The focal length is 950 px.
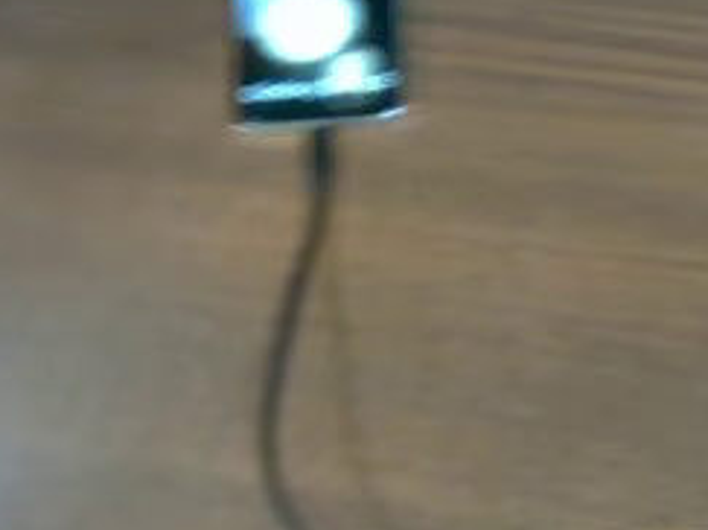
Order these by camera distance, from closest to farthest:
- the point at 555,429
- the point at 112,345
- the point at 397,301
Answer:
the point at 555,429 < the point at 397,301 < the point at 112,345

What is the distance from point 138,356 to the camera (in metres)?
0.403

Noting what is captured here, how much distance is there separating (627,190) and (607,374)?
0.074 meters

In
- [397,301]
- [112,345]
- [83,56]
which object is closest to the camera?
[397,301]

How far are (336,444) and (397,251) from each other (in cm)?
8.0

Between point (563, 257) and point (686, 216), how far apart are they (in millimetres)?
50

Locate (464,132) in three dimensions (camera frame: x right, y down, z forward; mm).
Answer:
(46, -54, 388)

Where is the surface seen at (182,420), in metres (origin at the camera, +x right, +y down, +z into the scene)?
(-0.066, 0.062, 0.391)

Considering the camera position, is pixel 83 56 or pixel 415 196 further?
pixel 83 56

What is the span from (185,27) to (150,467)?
0.612ft

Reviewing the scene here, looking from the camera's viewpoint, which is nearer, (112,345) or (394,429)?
(394,429)

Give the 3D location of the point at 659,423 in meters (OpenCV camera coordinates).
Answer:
(0.115, 0.059, 0.340)

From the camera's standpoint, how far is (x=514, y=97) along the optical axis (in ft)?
1.268

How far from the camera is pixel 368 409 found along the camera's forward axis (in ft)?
1.220

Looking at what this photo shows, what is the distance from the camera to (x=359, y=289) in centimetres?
38.4

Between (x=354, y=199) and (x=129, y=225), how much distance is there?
0.311ft

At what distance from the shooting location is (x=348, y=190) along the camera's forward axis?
396 mm

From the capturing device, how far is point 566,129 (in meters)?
0.377

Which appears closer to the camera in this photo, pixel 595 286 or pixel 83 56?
pixel 595 286

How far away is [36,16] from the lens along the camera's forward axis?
1.491 ft

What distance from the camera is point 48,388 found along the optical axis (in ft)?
1.345

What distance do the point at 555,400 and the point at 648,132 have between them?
113 mm

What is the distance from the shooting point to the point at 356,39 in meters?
0.405
